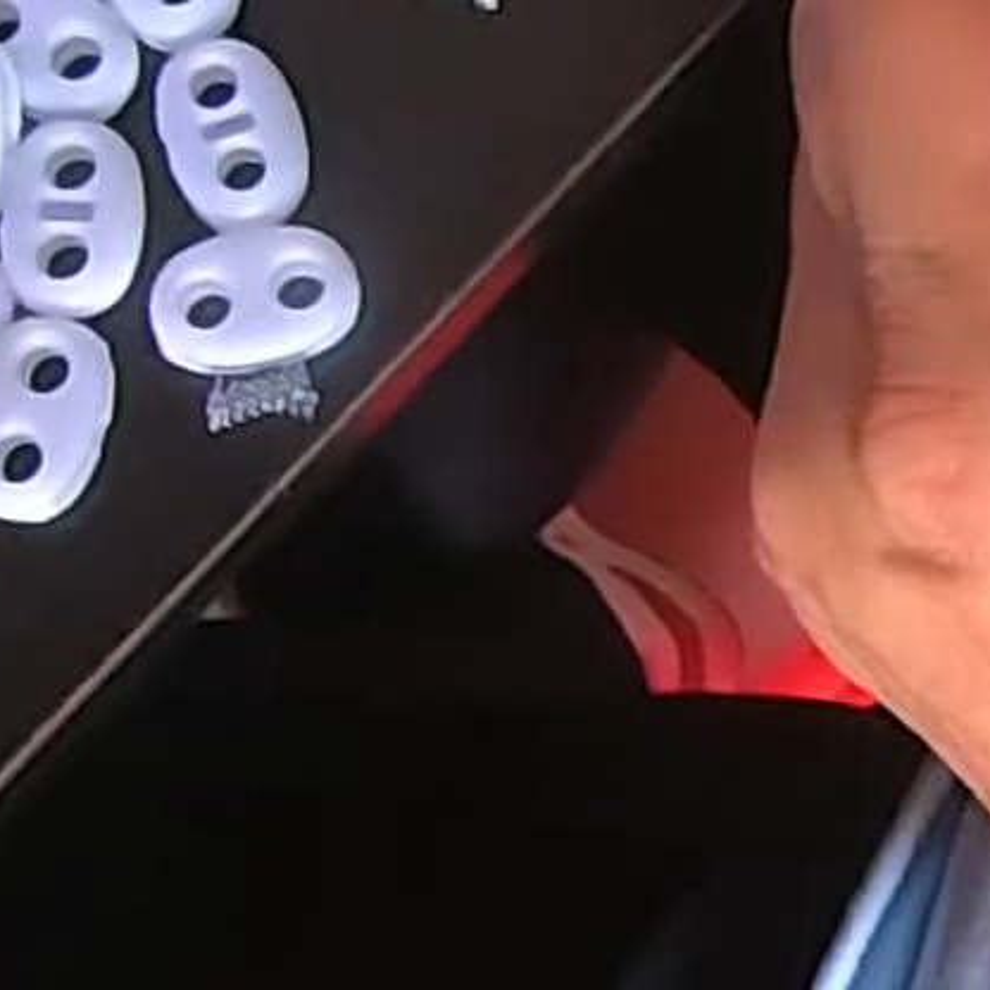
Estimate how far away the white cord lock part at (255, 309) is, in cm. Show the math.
Opposite edges: (149, 321), (359, 276)
Physical size ≈ 2.3 cm
Size in pixels = √((359 - 149)² + (321 - 276)²) = 215 px
Focal length ≈ 1720 px
Depth = focal length · physical size / size in pixels = 1720 · 2.3 / 215 = 18.4 cm
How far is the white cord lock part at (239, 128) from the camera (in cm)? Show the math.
Opposite edges: (229, 38), (229, 228)
Physical size ≈ 2.1 cm
Size in pixels = 228 - 38 = 190 px
Depth = focal length · physical size / size in pixels = 1720 · 2.1 / 190 = 19.0 cm
